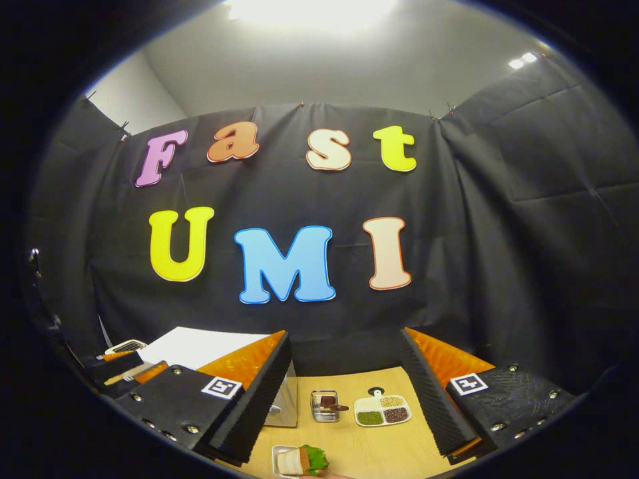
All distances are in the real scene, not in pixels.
Question: Point [299, 299] to point [417, 92], how far?
Answer: ~1.663 m

Question: Between point [391, 356] and point [417, 92], which is further from where the shot was taken?
Answer: point [417, 92]

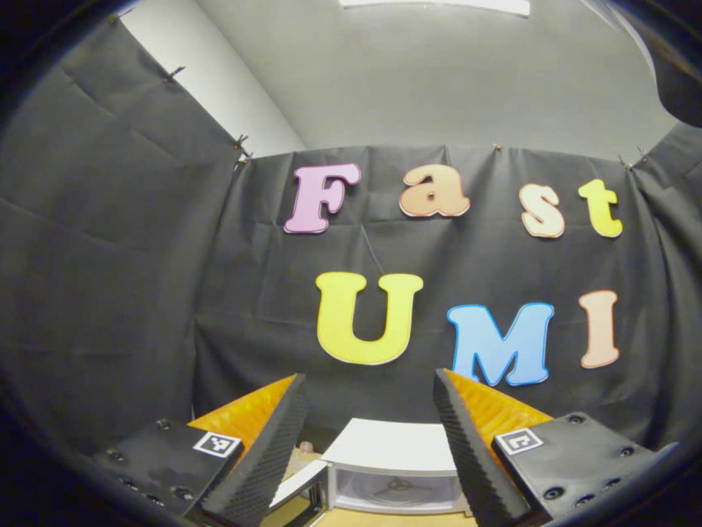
Question: Point [459, 135] to point [316, 219], how far?
Answer: ~2.002 m

Question: Between point [459, 135] and point [316, 219], which is further from where the shot was taken?
Answer: point [459, 135]

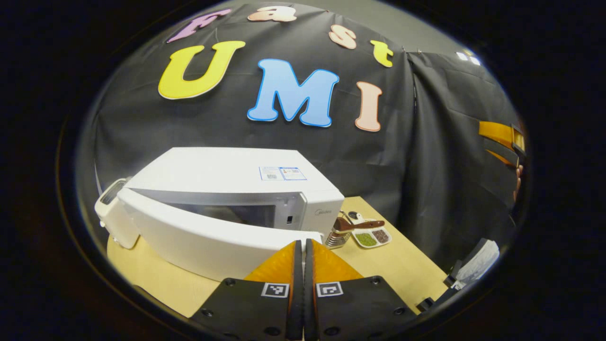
Question: The door at [203, 239] to point [245, 102], how far?
Answer: ~0.540 m

Question: Between the wooden table at [393, 265] and the door at [203, 239], which is further from where the shot was taken?
Answer: the wooden table

